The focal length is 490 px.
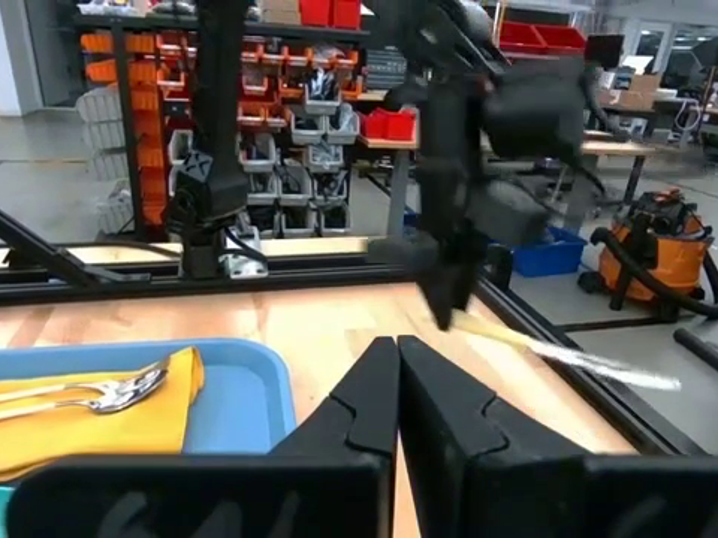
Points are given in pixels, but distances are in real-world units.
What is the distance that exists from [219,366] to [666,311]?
101.53 inches

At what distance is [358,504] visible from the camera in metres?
0.035

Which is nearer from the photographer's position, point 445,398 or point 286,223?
point 445,398

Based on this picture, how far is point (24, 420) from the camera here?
37.8cm

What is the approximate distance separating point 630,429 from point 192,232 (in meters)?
0.517

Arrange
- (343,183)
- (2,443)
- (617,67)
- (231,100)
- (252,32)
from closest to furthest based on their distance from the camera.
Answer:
(2,443) → (231,100) → (252,32) → (343,183) → (617,67)

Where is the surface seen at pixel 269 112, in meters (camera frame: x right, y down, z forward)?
(-0.395, -0.690, 2.127)

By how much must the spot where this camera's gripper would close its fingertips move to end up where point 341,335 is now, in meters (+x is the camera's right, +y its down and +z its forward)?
(-0.028, 0.057, 0.442)

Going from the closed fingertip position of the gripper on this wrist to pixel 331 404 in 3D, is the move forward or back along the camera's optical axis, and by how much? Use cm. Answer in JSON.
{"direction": "back", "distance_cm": 3.8}

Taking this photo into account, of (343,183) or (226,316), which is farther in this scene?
(343,183)

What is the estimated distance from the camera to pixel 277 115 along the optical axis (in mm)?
2135

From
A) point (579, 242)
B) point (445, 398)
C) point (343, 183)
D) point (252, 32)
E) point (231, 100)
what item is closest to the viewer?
point (445, 398)

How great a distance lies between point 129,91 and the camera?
2271 millimetres

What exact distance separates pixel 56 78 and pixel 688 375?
5.554 meters

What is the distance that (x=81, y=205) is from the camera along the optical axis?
2.973 meters

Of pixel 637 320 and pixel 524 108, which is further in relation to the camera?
pixel 637 320

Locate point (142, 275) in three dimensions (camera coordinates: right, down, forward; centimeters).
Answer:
(-27.4, 0.8, 60.3)

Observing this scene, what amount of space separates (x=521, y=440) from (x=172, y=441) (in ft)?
1.190

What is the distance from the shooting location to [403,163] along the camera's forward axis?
2.561m

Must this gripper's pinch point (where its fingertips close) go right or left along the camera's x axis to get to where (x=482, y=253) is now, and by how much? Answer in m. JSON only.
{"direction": "right", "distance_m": 0.100}

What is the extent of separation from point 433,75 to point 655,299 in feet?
8.309

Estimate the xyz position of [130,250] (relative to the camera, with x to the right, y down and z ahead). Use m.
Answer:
(-0.346, -0.028, 0.722)

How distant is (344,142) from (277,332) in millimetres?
1724

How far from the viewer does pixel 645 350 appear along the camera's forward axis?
85.70 inches

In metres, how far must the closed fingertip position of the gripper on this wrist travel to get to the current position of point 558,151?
0.307

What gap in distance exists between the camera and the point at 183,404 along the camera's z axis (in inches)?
15.65

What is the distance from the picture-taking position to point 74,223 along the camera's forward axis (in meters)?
2.694
